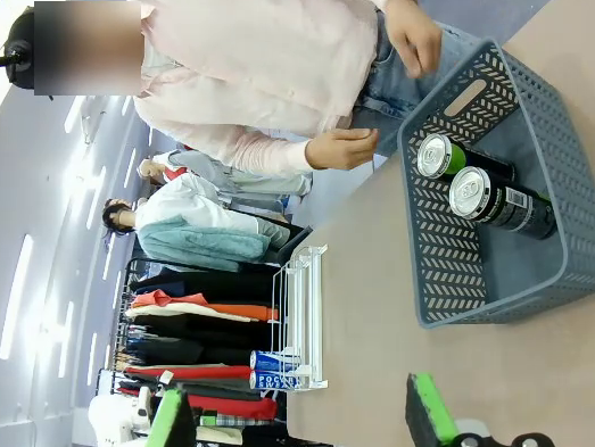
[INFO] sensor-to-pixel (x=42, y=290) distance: 3.08 m
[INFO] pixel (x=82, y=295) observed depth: 3.95 m
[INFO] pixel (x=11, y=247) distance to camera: 2.58 m
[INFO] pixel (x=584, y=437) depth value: 0.32 m
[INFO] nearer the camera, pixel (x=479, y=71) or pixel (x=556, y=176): pixel (x=556, y=176)
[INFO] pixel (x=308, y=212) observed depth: 3.04 m
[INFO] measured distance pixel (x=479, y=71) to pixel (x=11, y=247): 3.20 m
